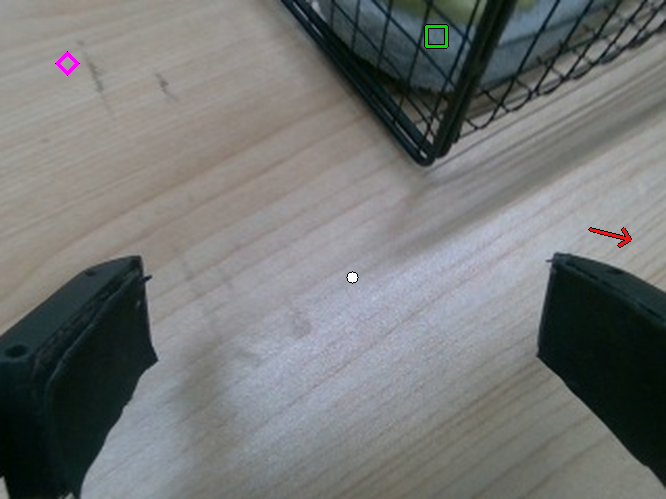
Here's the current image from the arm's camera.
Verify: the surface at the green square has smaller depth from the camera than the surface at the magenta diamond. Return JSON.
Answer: {"value": true}
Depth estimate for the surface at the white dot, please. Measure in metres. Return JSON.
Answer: {"value_m": 0.133}
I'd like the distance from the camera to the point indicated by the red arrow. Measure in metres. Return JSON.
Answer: {"value_m": 0.142}
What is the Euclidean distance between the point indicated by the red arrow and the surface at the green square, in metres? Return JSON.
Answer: {"value_m": 0.084}
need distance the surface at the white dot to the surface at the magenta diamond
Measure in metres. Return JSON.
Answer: {"value_m": 0.136}
